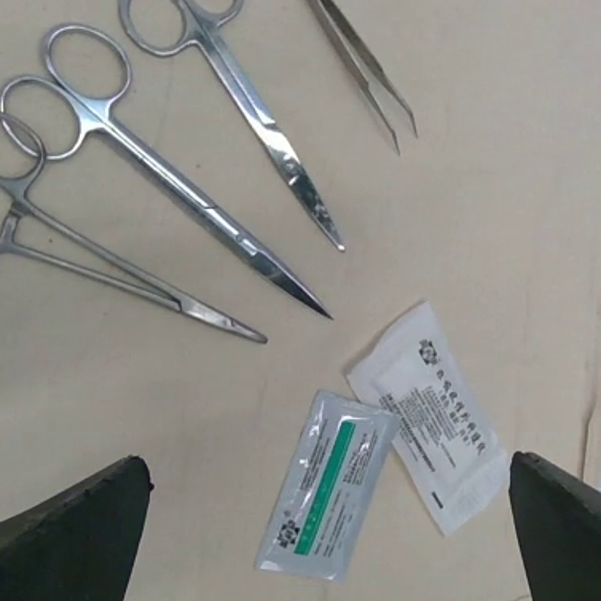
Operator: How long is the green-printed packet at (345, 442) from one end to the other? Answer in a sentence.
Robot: The longest side of the green-printed packet at (345, 442) is approximately 3.6 inches.
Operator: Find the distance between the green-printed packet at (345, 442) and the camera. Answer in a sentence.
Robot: The range from the camera to the green-printed packet at (345, 442) is 12.3 inches.
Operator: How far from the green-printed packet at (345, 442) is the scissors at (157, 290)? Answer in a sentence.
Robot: A string stretched from the scissors at (157, 290) to the green-printed packet at (345, 442) would measure 4.6 inches.
